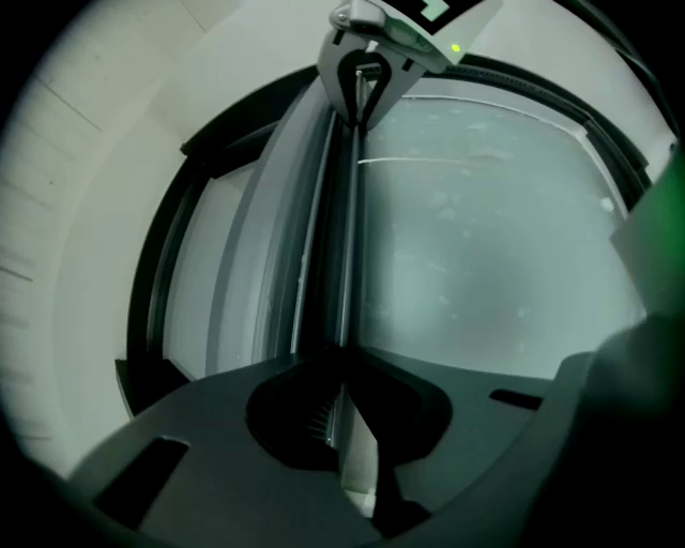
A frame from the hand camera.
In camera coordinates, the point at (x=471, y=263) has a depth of 14.9 cm.
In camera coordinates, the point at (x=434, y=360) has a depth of 14.5 cm.
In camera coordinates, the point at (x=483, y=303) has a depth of 13.7 cm.
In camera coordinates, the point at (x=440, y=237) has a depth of 16.5 cm.
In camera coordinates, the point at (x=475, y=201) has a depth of 16.3 cm.
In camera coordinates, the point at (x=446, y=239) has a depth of 16.2 cm.
